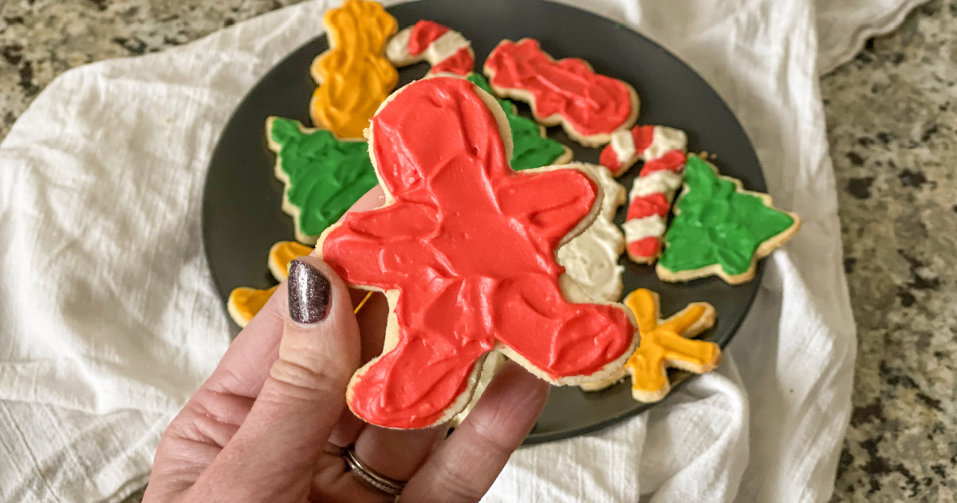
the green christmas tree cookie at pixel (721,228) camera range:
0.395 m
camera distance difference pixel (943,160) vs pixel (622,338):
0.159 m
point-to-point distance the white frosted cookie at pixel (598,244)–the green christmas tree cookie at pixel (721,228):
0.049 m
